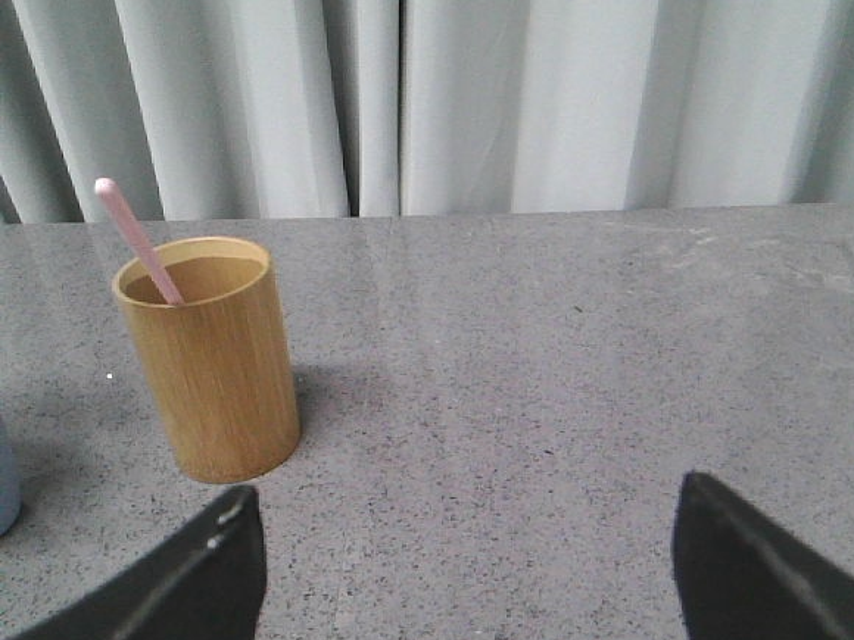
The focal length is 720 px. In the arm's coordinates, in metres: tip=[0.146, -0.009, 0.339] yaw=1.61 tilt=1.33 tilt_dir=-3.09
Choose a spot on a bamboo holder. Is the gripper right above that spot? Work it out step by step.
Bamboo holder: at (214, 350)
Spot straight below the gripper: below the image
Error right in the image ≈ -0.149 m
Error up in the image ≈ 0.236 m
Image right, in the arm's axes = (cos(yaw), sin(yaw)) = (cos(1.61), sin(1.61)) = (-0.039, 0.999)
Image up, in the arm's axes = (-sin(yaw), cos(yaw)) = (-0.999, -0.039)
Move = error right × image right + error up × image up = -0.149 × (-0.039, 0.999) + 0.236 × (-0.999, -0.039) = (-0.230, -0.158) m
Target = tip + move = (0.146, -0.009) + (-0.230, -0.158) = (-0.084, -0.167) m
Distance to move = √((-0.230)² + (-0.158)²) = 0.279 m
Lined up (within 0.02 m)? 0.279 ≥ 0.02, so no
